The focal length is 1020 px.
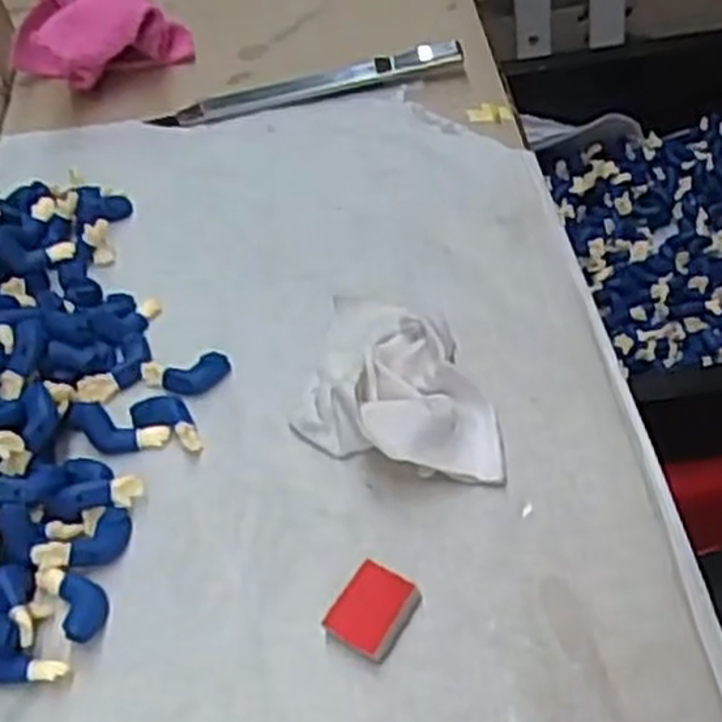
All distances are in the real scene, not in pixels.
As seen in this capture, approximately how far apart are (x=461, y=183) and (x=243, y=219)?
0.276 feet

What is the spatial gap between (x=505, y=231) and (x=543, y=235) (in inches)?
0.54

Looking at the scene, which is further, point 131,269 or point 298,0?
point 298,0

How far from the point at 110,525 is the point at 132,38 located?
0.24 meters

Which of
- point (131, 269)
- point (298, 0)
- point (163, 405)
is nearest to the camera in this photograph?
point (163, 405)

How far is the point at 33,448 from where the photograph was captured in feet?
1.03

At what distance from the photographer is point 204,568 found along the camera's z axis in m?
0.29

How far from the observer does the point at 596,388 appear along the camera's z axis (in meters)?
0.31

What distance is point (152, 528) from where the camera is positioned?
0.31 metres

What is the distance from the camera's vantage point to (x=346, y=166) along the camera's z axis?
1.304 ft

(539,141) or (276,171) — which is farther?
(539,141)

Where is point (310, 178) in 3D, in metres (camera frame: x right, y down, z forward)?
(-0.019, -0.071, 0.395)

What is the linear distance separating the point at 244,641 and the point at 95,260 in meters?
0.17

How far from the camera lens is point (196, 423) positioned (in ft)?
1.08

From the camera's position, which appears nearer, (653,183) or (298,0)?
(298,0)

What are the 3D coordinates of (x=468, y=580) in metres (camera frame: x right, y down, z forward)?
(0.030, 0.060, 0.278)

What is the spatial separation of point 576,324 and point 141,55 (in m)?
0.25

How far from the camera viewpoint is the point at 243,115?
43.3 cm

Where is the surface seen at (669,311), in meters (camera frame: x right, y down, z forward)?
(0.195, -0.032, 0.630)

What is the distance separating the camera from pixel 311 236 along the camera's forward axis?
1.237ft

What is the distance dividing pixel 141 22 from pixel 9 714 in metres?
0.29

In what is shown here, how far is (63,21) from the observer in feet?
1.43

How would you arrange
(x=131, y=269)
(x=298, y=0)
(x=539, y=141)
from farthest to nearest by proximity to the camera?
(x=539, y=141) → (x=298, y=0) → (x=131, y=269)
